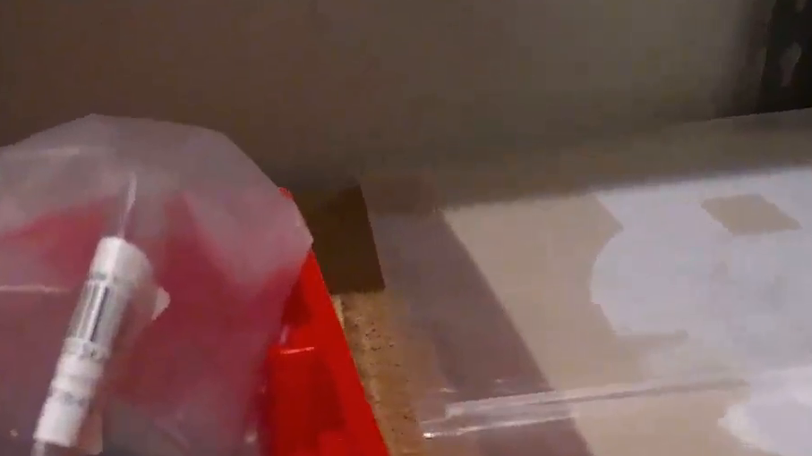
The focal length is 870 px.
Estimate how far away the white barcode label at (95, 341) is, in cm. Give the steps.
Physical size ≈ 3.3 cm
Endpoints: (58, 445), (132, 244)
Apparent size = √((132 - 58)² + (445 - 244)²) = 214 px
Distance from the camera = focal length × physical size / apparent size = 870 × 3.3 / 214 = 13.4 cm
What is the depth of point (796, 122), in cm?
32.5
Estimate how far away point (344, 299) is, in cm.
31.1
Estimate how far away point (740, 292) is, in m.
0.218
